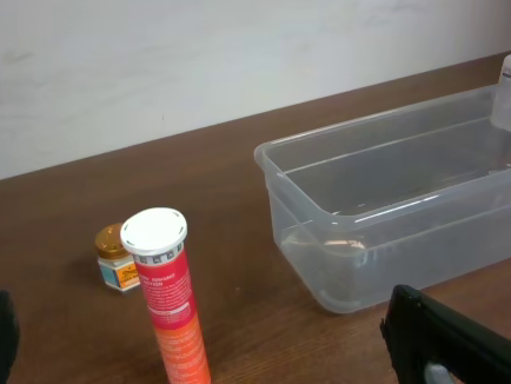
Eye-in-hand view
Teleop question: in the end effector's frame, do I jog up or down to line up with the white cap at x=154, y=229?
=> down
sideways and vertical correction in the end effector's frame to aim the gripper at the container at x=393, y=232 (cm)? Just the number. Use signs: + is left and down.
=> -12.2, +7.0
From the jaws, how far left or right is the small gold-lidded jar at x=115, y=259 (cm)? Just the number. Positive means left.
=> +7.6
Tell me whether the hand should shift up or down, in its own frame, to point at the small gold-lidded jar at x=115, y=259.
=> down
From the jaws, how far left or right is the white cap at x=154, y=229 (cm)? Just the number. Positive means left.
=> +2.3
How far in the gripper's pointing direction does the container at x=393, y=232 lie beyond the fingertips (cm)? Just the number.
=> 13.2
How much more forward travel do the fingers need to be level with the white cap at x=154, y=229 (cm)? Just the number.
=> 8.3
